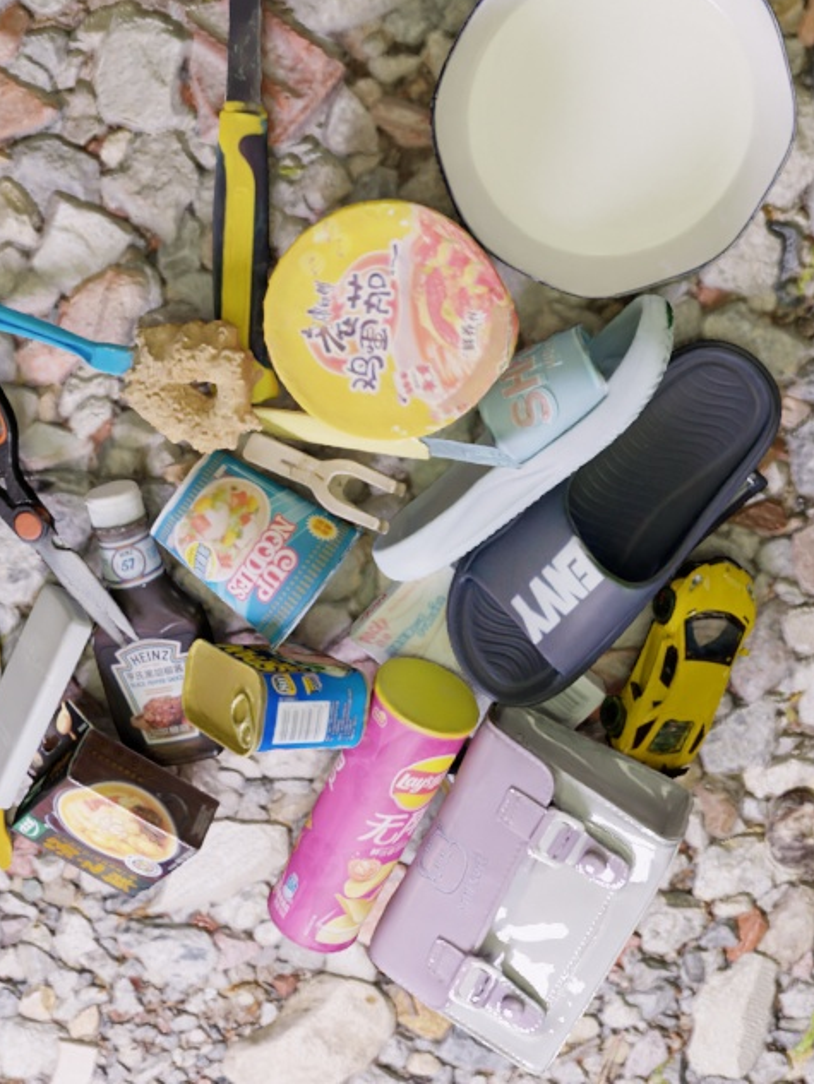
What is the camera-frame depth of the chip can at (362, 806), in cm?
104.5
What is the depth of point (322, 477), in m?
0.960
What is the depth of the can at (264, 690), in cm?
100.4
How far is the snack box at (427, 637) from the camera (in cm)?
104.5
